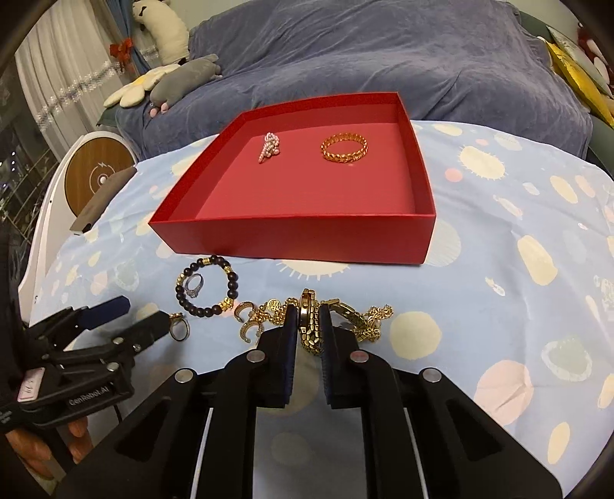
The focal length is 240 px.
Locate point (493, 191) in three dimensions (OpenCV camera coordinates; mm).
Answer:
(192, -60, 182)

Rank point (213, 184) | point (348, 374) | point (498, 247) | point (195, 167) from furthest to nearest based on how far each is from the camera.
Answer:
1. point (213, 184)
2. point (195, 167)
3. point (498, 247)
4. point (348, 374)

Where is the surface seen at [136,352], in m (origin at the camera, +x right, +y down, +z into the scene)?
(-0.106, 0.063, 0.107)

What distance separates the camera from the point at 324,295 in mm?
164

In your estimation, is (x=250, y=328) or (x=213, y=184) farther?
(x=213, y=184)

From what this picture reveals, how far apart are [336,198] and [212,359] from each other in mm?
174

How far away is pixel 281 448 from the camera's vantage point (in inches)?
4.10

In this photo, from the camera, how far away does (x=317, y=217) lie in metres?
0.140

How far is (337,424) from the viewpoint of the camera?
10.9cm

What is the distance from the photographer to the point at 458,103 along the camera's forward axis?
0.523 m

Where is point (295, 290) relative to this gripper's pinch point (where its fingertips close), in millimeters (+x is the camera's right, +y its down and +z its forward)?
(-10, -6, 42)

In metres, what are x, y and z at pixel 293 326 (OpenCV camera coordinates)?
(-0.006, 0.034, 0.101)

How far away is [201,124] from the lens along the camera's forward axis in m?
0.812

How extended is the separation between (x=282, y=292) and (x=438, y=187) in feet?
0.578

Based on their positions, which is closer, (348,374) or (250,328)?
(348,374)

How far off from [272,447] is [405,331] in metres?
0.112

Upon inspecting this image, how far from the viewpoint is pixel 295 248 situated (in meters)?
0.172

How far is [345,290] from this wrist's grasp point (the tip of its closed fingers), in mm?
43

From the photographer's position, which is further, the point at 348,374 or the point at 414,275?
the point at 414,275

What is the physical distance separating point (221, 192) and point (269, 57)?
1081 mm

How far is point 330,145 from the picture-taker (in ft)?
0.919

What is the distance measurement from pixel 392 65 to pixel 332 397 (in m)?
0.852

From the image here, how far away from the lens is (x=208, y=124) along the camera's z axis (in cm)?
80.5

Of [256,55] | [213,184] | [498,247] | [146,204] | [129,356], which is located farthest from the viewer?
[256,55]

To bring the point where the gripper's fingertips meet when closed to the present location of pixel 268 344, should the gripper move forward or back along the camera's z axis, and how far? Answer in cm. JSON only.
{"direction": "back", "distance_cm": 4.2}

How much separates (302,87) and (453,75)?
1.673 feet

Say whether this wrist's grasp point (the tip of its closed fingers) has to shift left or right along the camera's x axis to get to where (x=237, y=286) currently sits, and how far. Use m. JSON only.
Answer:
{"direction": "left", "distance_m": 0.058}
